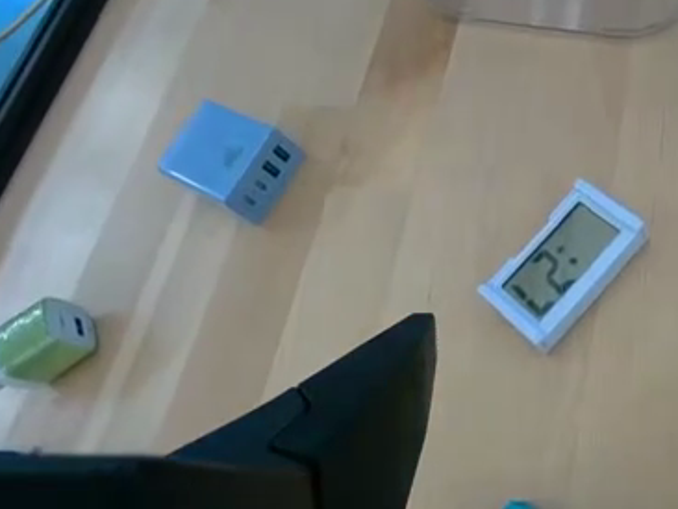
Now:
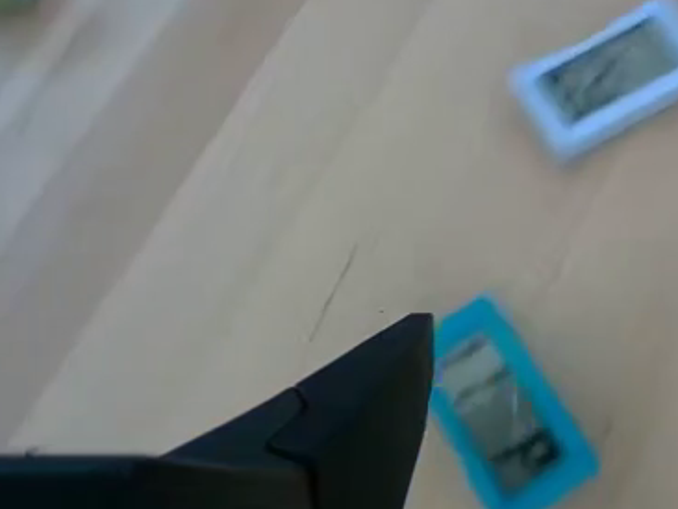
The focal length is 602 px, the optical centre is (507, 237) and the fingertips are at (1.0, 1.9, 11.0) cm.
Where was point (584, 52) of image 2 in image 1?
[533, 251]
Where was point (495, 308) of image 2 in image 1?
out of view
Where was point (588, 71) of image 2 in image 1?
[541, 266]
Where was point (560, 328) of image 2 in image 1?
[594, 507]
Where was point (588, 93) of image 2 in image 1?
[547, 286]
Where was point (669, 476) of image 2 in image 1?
out of view
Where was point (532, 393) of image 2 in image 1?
out of view
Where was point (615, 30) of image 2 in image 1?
[553, 223]
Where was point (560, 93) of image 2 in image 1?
[524, 293]
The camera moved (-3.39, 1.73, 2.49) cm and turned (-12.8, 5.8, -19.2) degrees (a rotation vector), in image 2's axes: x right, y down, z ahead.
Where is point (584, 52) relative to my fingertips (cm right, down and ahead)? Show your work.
Same point in image 1: (533, 251)
Lens distortion: small
With the camera's turn undone = (533, 251) rotated by (12.8, -5.8, 19.2) degrees = (489, 115)
Disparity in x = 489 − 584 = -95 px
Pixels from centre = 489 − 507 = -18 px
Depth = (focal length × move right − pixels from centre × move ahead) ÷ disparity = (602 × (-3.39) − (-18) × 2.49) ÷ (-95) = (-2040.78 − (-44.82)) ÷ (-95) = -1995.96 ÷ (-95) = 21.0 cm
Right of the camera = (x − centre x) × depth ÷ focal length = (584 − 507) × 21.0 ÷ 602 = 2.7 cm
Down from the camera = (y − centre y) × depth ÷ focal length = (52 − 237) × 21.0 ÷ 602 = -6.5 cm
Offset = (right, down, depth) − fingertips = (2.7, -6.5, 21.0) − (1.0, 1.9, 11.0) = (1.7, -8.4, 10.0) cm
Between the fingers? no
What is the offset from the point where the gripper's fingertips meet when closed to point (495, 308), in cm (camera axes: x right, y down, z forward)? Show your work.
Same point in image 1: out of view, so can't triangulate
Estimated depth ≈ 18.9 cm
Right of the camera = (x − centre x) × depth ÷ focal length = (495 − 507) × 18.9 ÷ 602 = -0.4 cm
Down from the camera = (y − centre y) × depth ÷ focal length = (308 − 237) × 18.9 ÷ 602 = 2.2 cm
Offset = (right, down, depth) − fingertips = (-0.4, 2.2, 18.9) − (1.0, 1.9, 11.0) = (-1.4, 0.3, 7.9) cm
Between the fingers? no
